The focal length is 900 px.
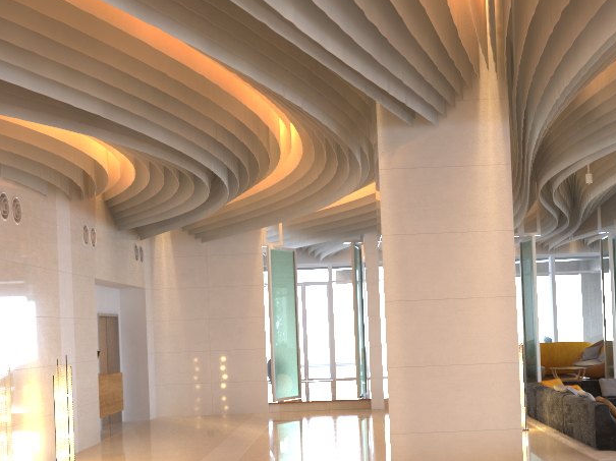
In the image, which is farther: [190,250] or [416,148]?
[190,250]

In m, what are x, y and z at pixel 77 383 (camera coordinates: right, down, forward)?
(-3.36, 2.24, 13.26)

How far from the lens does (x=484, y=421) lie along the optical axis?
27.2 feet

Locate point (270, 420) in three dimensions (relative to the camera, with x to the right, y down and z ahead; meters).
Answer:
(-0.70, 3.50, 16.43)

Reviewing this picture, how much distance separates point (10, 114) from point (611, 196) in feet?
42.8

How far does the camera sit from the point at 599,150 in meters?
10.4

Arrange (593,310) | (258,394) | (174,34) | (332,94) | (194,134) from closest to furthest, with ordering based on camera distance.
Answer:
(174,34), (332,94), (194,134), (258,394), (593,310)

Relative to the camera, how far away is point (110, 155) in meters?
14.5

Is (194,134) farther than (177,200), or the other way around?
(177,200)

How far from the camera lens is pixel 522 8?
6935 mm

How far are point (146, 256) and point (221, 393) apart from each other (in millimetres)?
3126

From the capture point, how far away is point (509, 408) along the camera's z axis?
8288mm

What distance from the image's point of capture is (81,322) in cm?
1367

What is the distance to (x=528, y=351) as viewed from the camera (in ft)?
61.3

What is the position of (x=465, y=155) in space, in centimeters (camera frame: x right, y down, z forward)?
(149, -71, 857)

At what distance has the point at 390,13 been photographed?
6.65m

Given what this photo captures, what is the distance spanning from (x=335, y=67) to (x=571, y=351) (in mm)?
17296

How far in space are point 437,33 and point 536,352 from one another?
1247cm

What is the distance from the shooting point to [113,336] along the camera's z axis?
57.8ft

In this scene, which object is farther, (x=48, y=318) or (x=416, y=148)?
(x=48, y=318)

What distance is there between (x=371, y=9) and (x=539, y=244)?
18.6 metres

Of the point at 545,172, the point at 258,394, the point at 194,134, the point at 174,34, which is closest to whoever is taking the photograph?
the point at 174,34

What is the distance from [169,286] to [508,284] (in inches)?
439
